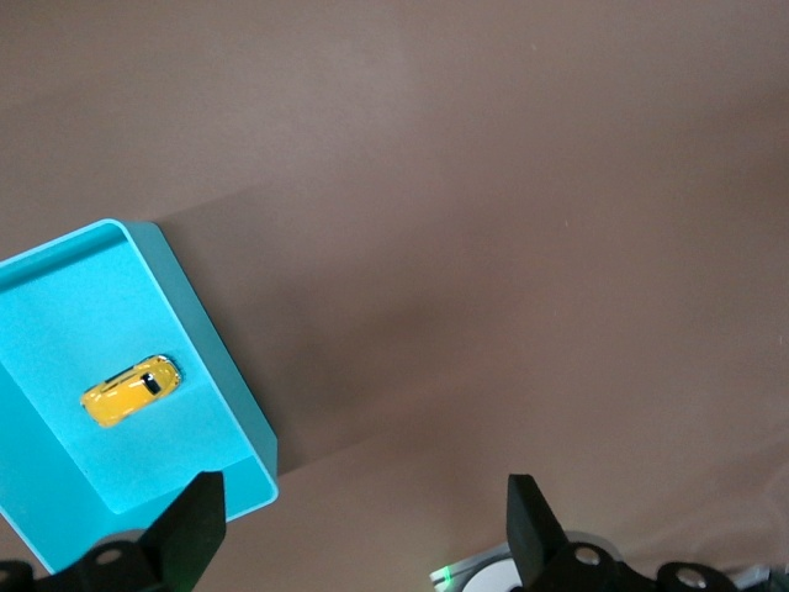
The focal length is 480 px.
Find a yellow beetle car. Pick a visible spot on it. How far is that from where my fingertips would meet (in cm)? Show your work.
Where the fingertips would meet: pixel (368, 482), depth ≈ 16.4 cm
Yellow beetle car: pixel (149, 381), depth ≈ 51.4 cm
Forward = object depth - fingertip depth = 51.4 - 16.4 = 35.0 cm
Right of the fingertips ≈ -25.8 cm
Down from the fingertips ≈ 2.5 cm
Distance = √(forward² + right² + down²) = √(35.0² + (-25.8)² + 2.5²) = 43.6 cm
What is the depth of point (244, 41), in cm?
47.2
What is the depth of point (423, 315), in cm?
57.4
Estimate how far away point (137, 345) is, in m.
0.535
